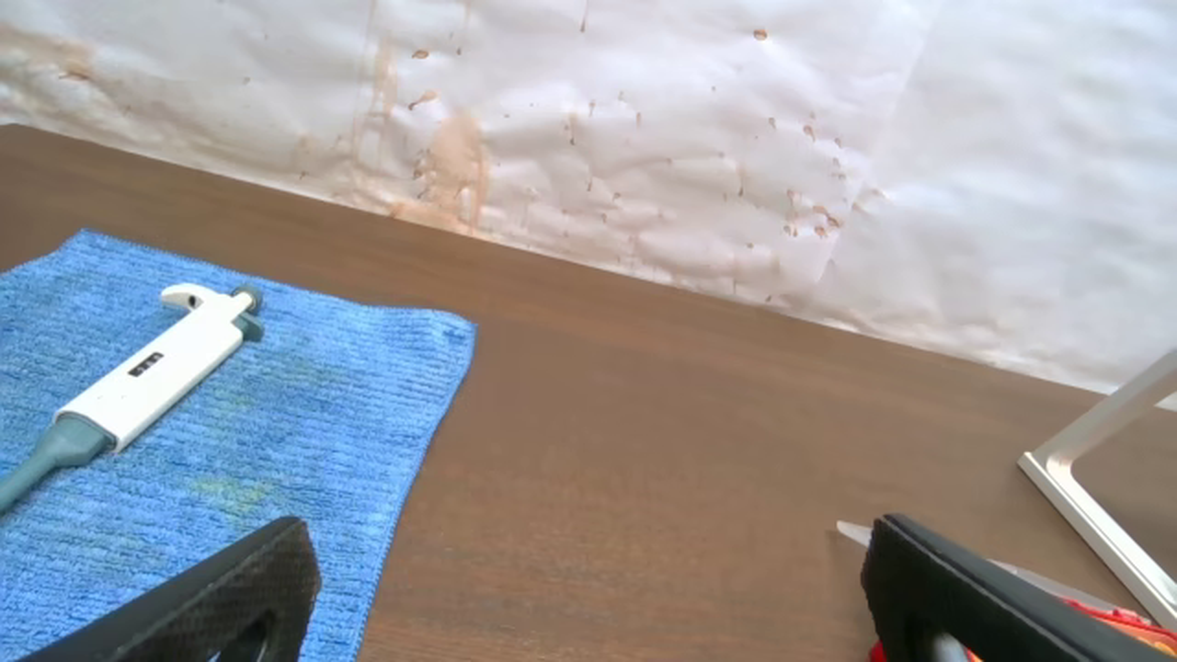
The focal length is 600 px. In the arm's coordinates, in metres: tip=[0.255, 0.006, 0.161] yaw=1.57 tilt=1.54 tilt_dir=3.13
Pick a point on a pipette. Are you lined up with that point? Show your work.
Pipette: at (149, 376)
Going straight down, the gripper lands: below the image
Gap right in the image: about -0.200 m
Gap up in the image: about 0.175 m
Image right, in the arm's axes = (cos(yaw), sin(yaw)) = (cos(1.57), sin(1.57)) = (0.001, 1.000)
Image up, in the arm's axes = (-sin(yaw), cos(yaw)) = (-1.000, 0.001)
Move = gap right * image right + gap up * image up = -0.200 * (0.001, 1.000) + 0.175 * (-1.000, 0.001) = (-0.175, -0.200) m
Target = tip + move = (0.255, 0.006) + (-0.175, -0.200) = (0.080, -0.194) m
Length of the move = sqrt((-0.175)^2 + (-0.200)^2) = 0.266 m
Lined up (within 0.02 m)? 0.266 >= 0.02, so no
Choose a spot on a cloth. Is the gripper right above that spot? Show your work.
Cloth: at (350, 423)
Going straight down, the gripper lands: below the image
Gap right in the image: about -0.102 m
Gap up in the image: about 0.195 m
Image right, in the arm's axes = (cos(yaw), sin(yaw)) = (cos(1.57), sin(1.57)) = (0.001, 1.000)
Image up, in the arm's axes = (-sin(yaw), cos(yaw)) = (-1.000, 0.001)
Move = gap right * image right + gap up * image up = -0.102 * (0.001, 1.000) + 0.195 * (-1.000, 0.001) = (-0.195, -0.102) m
Target = tip + move = (0.255, 0.006) + (-0.195, -0.102) = (0.060, -0.096) m
Length of the move = sqrt((-0.195)^2 + (-0.102)^2) = 0.220 m
Lined up (within 0.02 m)? 0.220 >= 0.02, so no
